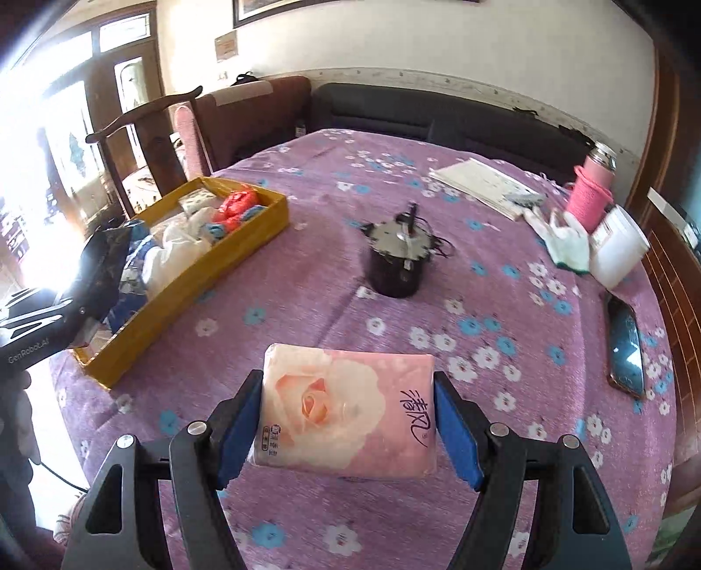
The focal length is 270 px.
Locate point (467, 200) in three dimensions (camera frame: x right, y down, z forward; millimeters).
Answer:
(205, -173, 399)

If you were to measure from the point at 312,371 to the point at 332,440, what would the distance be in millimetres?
29

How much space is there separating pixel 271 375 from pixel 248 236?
0.752 feet

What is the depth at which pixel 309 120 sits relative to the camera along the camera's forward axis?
1.461m

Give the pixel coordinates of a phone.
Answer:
(627, 347)

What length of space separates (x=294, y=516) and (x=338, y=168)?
53.4 cm

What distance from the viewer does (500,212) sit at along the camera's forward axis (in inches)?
14.90

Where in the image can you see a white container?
(616, 250)

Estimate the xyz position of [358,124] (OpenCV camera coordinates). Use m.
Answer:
(0.071, -1.065, 1.359)

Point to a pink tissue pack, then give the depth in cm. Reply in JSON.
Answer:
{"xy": [346, 408], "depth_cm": 9.9}

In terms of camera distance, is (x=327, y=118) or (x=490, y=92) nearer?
(x=490, y=92)

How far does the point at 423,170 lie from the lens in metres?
0.480

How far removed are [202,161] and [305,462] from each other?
1534 mm

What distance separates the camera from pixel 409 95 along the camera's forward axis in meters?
1.183

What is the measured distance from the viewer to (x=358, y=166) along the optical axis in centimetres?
48.8

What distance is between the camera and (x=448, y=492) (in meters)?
0.143

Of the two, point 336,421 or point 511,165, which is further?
point 511,165

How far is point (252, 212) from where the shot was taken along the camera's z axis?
1.013ft

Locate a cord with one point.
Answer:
(442, 242)

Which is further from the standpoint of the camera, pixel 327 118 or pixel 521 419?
pixel 327 118

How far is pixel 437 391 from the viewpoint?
0.100 m

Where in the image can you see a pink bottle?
[589,193]

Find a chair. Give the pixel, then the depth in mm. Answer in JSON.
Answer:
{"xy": [145, 136], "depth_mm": 576}
